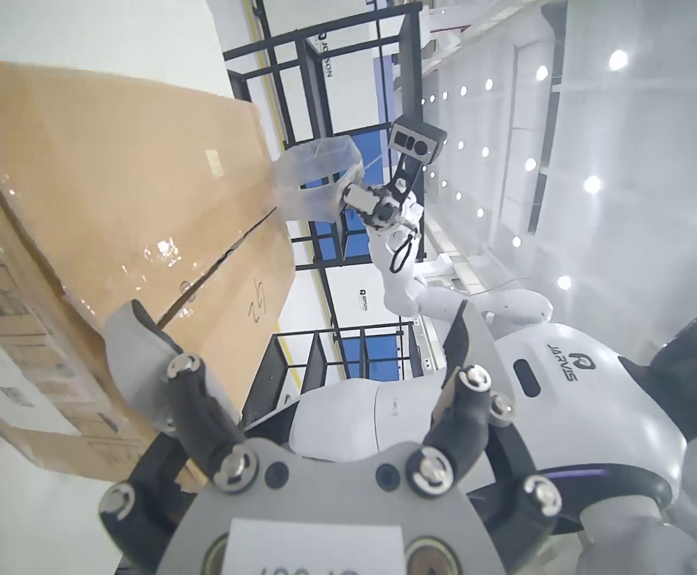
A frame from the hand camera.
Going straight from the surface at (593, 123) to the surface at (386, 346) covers 423 cm.
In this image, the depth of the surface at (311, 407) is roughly 58 cm.
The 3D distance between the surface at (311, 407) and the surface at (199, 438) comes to 56 cm.
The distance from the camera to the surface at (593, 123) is 327 cm.
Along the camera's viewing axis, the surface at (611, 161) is 314 cm out.
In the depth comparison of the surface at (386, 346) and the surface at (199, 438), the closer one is the surface at (199, 438).
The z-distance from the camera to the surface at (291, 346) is 230 cm.
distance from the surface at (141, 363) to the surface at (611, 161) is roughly 517 cm
